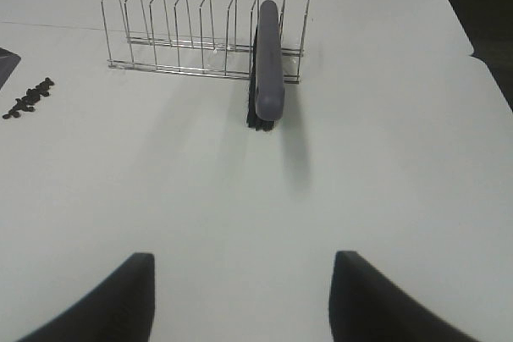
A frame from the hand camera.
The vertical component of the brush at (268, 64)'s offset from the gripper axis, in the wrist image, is 21 millimeters up.
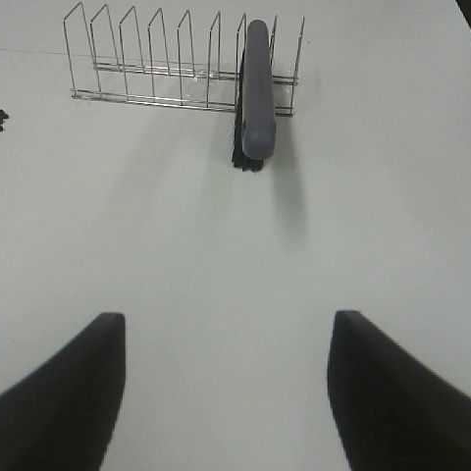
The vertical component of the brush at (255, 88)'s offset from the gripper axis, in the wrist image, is 24 millimeters up.
